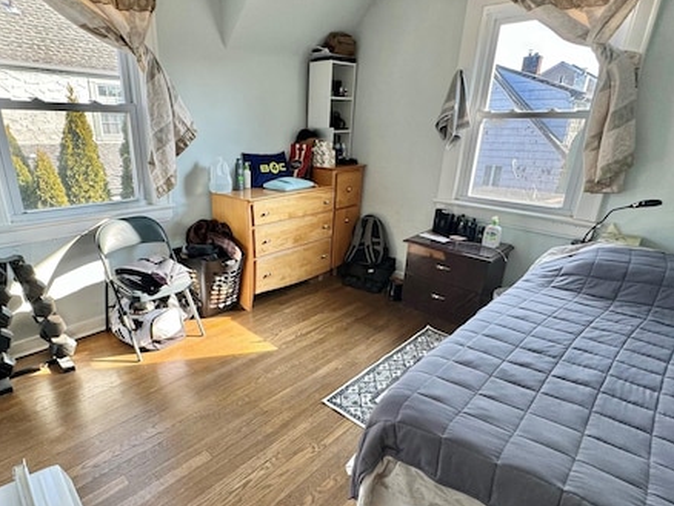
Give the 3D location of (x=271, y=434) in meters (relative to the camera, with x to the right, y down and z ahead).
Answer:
(-0.31, 0.84, 1.76)

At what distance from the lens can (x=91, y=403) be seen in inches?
71.0

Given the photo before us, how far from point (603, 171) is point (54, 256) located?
320 cm

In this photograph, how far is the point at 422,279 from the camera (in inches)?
118

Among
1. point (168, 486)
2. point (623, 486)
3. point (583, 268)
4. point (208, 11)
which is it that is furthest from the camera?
point (208, 11)

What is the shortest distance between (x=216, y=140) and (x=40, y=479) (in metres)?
2.45

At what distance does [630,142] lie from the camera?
8.06 ft

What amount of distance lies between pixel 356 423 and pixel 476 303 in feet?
4.33

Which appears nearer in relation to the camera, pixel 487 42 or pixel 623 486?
pixel 623 486

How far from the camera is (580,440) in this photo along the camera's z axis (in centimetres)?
111

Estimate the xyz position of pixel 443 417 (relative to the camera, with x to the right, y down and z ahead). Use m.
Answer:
(0.28, 0.46, 1.13)

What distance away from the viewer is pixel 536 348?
1539 millimetres

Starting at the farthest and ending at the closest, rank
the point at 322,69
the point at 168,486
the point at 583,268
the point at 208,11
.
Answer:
the point at 322,69, the point at 208,11, the point at 583,268, the point at 168,486

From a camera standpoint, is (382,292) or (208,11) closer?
(208,11)

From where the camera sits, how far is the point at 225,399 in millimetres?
1952

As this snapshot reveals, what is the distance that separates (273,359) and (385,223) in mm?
1726

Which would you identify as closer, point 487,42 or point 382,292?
point 487,42

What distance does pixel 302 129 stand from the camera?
3538mm

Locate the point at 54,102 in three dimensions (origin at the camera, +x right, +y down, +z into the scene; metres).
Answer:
(-1.60, -0.85, 2.08)

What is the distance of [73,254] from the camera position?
7.37 feet

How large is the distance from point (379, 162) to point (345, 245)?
767mm

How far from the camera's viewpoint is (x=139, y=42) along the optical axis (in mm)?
2177

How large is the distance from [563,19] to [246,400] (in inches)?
106
